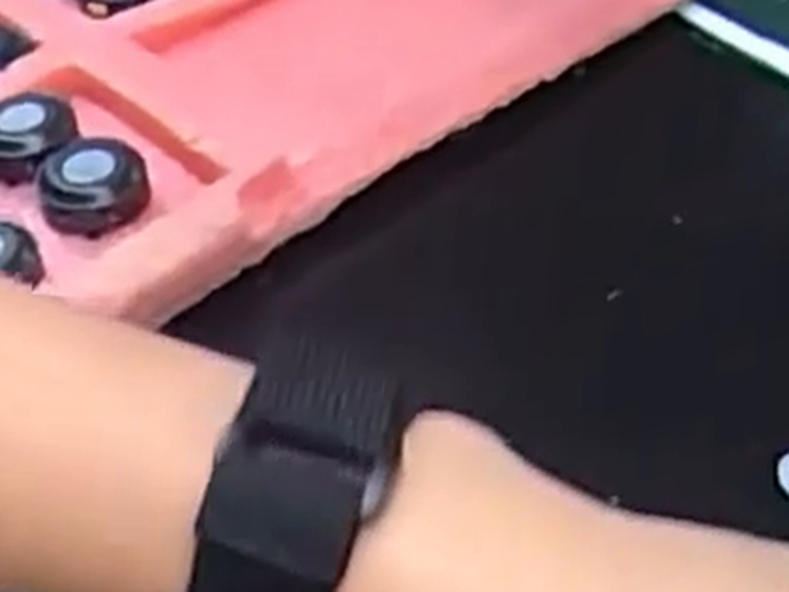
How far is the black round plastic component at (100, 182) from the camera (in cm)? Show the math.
Edges: (37, 188), (150, 188)
True span: about 3.0 cm
Span in the image = 150 - 37 = 113 px
Focal length: about 1500 px
Distance from the camera = focal length * true span / span in the image = 1500 * 3.0 / 113 = 39.8 cm
